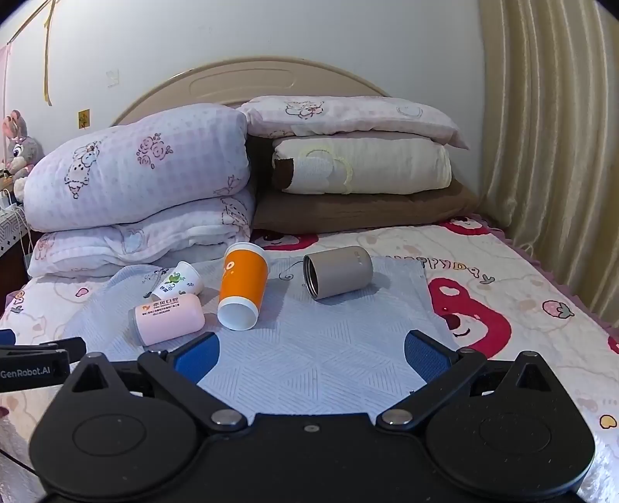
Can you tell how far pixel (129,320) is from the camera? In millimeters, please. 364 mm.
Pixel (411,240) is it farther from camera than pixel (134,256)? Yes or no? Yes.
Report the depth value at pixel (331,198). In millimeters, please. 729 mm.
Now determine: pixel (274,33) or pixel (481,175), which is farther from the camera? Pixel (481,175).
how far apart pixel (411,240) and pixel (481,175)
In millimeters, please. 842 mm.
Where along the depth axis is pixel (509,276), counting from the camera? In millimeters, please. 558 mm.
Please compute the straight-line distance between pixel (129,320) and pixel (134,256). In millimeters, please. 273 mm.
